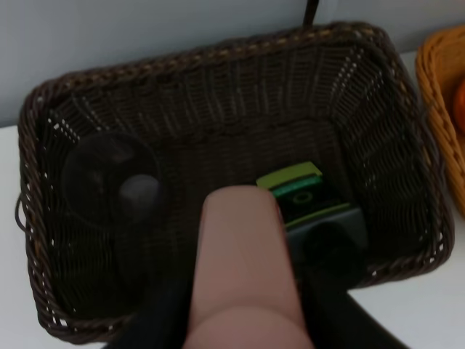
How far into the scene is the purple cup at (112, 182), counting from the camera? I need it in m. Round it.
about 0.44 m
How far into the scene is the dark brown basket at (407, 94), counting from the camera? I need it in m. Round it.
about 0.35 m
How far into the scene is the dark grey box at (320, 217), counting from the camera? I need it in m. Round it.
about 0.35 m
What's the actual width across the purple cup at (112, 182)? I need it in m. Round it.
about 0.09 m
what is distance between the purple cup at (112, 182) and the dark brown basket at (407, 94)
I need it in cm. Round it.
about 28 cm
